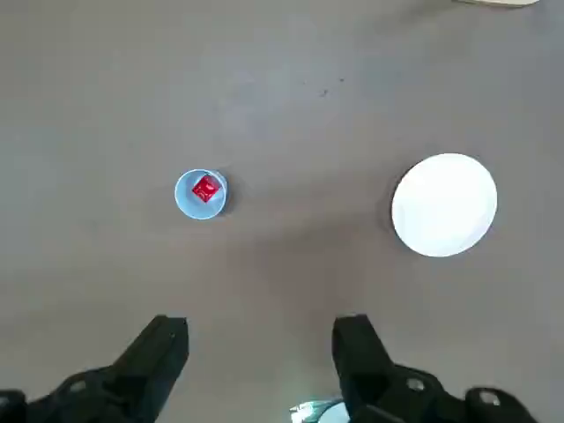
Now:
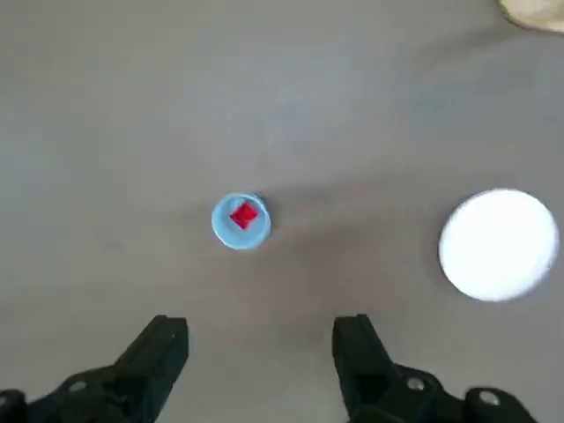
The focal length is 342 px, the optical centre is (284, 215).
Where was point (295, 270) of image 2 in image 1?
[259, 238]
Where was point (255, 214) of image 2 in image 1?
[214, 186]
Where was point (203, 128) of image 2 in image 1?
[163, 110]
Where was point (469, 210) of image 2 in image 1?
[415, 174]
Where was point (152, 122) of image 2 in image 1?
[115, 106]
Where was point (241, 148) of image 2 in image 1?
[200, 127]
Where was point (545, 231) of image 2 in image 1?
[486, 190]
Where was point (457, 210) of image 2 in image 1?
[406, 176]
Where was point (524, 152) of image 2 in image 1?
[464, 118]
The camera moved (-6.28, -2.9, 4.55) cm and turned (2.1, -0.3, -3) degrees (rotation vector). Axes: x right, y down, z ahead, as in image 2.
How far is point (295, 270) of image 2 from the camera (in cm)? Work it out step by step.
In image 1: (259, 238)
Lens distortion: small
Without the rotation = (259, 238) rotated by (-2.1, 0.3, 3) degrees = (259, 249)
Parallax in x = 259 - 295 = -36 px
Pixels from centre = 259 - 284 = -25 px
Depth = (focal length · move right - pixels from centre · move ahead) / parallax = (342 · (-6.28) - (-25) · 4.55) / (-36) = (-2147.76 - (-113.75)) / (-36) = -2034.01 / (-36) = 56.5 cm
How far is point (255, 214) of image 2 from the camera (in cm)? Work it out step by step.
In image 1: (214, 186)
Lens distortion: small
Without the rotation = (214, 186) rotated by (-2.1, 0.3, 3) degrees = (217, 195)
Parallax in x = 217 - 255 = -38 px
Pixels from centre = 217 - 284 = -67 px
Depth = (focal length · move right - pixels from centre · move ahead) / parallax = (342 · (-6.28) - (-67) · 4.55) / (-38) = (-2147.76 - (-304.85)) / (-38) = -1842.91 / (-38) = 48.5 cm
